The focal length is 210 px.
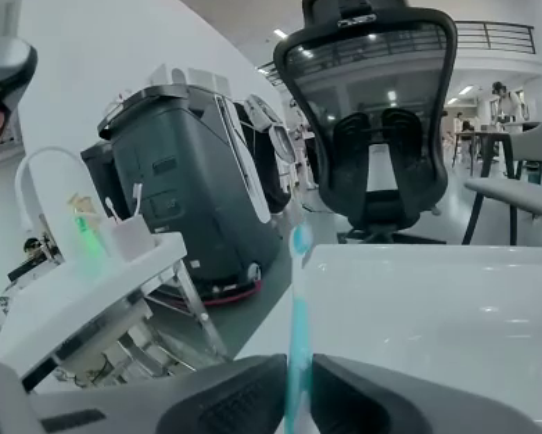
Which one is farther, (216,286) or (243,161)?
(243,161)

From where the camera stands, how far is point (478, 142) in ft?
8.604

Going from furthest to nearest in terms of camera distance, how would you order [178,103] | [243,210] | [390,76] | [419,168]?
[243,210] → [178,103] → [419,168] → [390,76]

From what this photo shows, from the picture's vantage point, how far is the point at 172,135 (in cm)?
82.9

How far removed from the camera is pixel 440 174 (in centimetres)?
58.1

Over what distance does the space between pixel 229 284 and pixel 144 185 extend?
595 millimetres

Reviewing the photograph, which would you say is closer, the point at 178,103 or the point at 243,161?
the point at 178,103

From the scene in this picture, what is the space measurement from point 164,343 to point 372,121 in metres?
1.274

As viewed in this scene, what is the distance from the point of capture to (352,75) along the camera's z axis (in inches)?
21.03

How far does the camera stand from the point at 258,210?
3.934 ft

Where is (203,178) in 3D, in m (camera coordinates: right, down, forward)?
(-0.283, -0.164, 0.881)

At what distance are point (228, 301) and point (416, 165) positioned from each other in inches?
37.40

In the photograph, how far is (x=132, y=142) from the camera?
876mm

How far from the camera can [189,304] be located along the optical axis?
516 millimetres

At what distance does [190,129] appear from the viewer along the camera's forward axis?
85.1 cm

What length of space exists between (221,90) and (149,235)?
2.544m

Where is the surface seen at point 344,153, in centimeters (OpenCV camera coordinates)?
(25.6, -23.5, 71.8)

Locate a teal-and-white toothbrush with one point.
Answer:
(300, 305)
